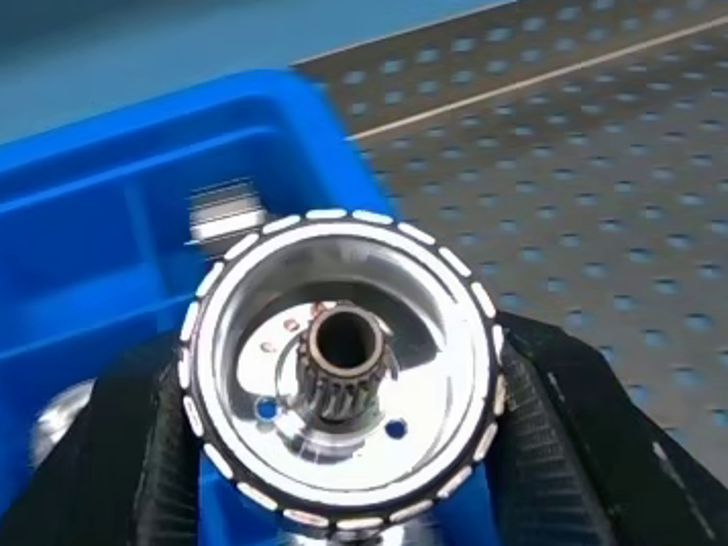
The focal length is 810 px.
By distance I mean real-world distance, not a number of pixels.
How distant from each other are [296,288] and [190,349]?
1.4cm

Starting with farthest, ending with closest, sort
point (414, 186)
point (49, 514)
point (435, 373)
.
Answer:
point (414, 186), point (435, 373), point (49, 514)

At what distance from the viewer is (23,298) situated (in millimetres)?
244

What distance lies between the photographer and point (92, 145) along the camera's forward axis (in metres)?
0.227

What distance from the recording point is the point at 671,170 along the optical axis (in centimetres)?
31.1

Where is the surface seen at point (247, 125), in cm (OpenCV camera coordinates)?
(-3.6, -4.5, 24.3)

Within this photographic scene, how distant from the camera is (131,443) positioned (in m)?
0.074

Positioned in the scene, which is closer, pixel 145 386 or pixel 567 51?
pixel 145 386

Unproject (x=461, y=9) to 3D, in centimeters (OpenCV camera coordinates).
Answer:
(4.6, -12.6, 38.5)

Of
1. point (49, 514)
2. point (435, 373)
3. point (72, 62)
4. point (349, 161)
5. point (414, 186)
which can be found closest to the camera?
point (49, 514)

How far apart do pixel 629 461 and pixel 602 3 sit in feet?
1.069

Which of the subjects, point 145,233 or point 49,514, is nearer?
point 49,514

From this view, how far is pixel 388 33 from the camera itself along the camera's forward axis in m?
0.375

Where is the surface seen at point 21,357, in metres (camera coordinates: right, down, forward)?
(-0.089, 0.022, 0.200)

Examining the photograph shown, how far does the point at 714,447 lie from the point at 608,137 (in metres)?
0.133

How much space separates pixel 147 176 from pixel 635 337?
6.21 inches

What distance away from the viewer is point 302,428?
89 millimetres

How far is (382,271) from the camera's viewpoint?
0.095 meters

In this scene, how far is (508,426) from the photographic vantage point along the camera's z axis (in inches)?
3.50

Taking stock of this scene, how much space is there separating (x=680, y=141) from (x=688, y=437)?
5.14 inches

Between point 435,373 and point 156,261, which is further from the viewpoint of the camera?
point 156,261

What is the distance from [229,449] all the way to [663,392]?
19.2 centimetres

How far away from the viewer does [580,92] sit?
343 millimetres
